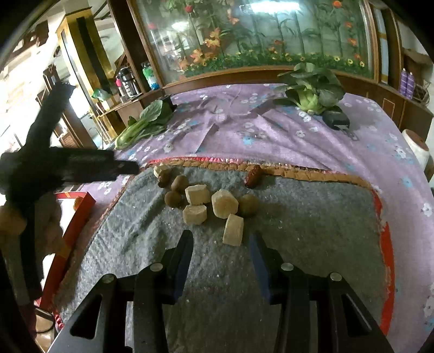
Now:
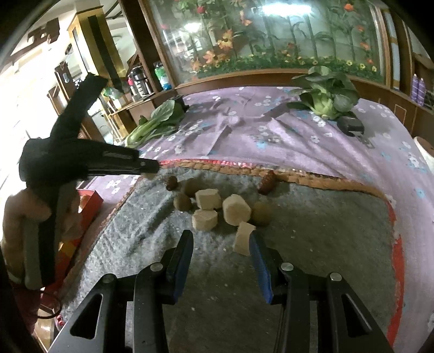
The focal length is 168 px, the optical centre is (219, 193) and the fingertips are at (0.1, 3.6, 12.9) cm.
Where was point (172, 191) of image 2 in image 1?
[163, 188]
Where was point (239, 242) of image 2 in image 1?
[228, 234]
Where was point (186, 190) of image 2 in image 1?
[176, 187]
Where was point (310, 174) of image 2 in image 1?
[295, 167]
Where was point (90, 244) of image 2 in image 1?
[85, 245]
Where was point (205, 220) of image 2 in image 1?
[195, 214]
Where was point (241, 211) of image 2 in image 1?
[229, 204]
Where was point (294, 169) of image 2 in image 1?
[280, 163]
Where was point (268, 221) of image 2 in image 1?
[255, 212]
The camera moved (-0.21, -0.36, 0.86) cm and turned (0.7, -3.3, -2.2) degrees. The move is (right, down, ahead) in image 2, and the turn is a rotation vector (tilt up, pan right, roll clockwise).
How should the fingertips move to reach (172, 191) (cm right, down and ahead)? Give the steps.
In image 1: (163, 188)
Lens distortion: small
Corrected for the turn = (163, 188) rotated by (-0.7, 3.3, 2.2) degrees = (174, 188)
Shift in y = 188 - 191 = -3 px, too small to triangulate
Depth ~ 23.4 cm
Right of the camera = (x - centre x) * depth / focal length = (172 - 219) * 23.4 / 168 = -6.5 cm
Down from the camera = (y - centre y) * depth / focal length = (191 - 193) * 23.4 / 168 = -0.3 cm
Offset = (right, down, depth) - fingertips = (-6.5, -0.3, 23.4) - (0.1, 3.6, 12.9) = (-6.6, -3.9, 10.5) cm
Between the fingers? no
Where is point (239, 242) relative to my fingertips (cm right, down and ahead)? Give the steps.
In image 1: (228, 234)
Lens distortion: small
Corrected for the turn = (228, 234) rotated by (-0.7, 3.3, 2.2) degrees = (236, 237)
Shift in y = 237 - 242 = -5 px, too small to triangulate
Depth ~ 14.6 cm
Right of the camera ~ 1.8 cm
Down from the camera ~ 4.5 cm
Offset = (right, down, depth) - fingertips = (1.8, 4.5, 14.6) - (0.1, 3.6, 12.9) = (1.7, 0.9, 1.7) cm
Between the fingers? maybe
